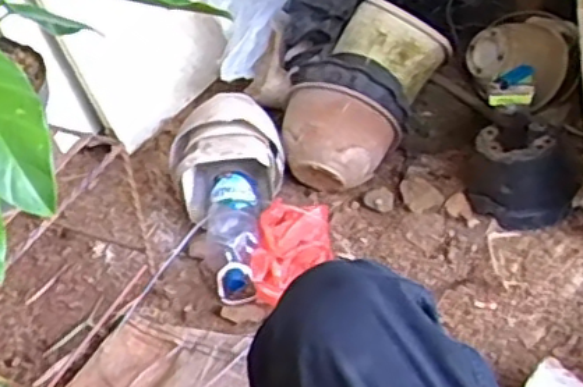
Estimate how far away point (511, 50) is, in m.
1.39
